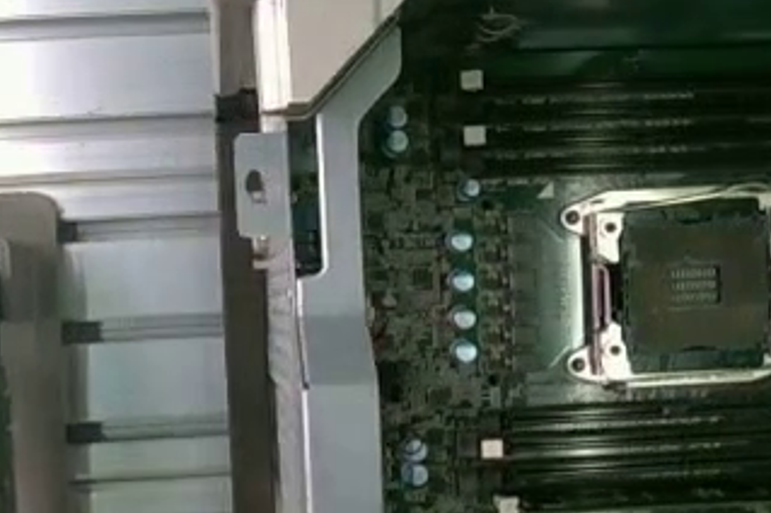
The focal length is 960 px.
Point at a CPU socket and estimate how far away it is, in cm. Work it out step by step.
Position in the image: (690, 267)
Edge pixels: (683, 190), (689, 383)
Apparent size = √((689 − 683)² + (383 − 190)²) = 193 px
Physical size ≈ 7.4 cm
Distance = focal length × physical size ÷ apparent size = 960 × 7.4 ÷ 193 = 36.8 cm
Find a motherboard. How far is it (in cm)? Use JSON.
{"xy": [702, 320], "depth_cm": 36.3}
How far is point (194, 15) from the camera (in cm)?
37.4
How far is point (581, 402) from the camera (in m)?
0.36
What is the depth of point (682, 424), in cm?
36.5
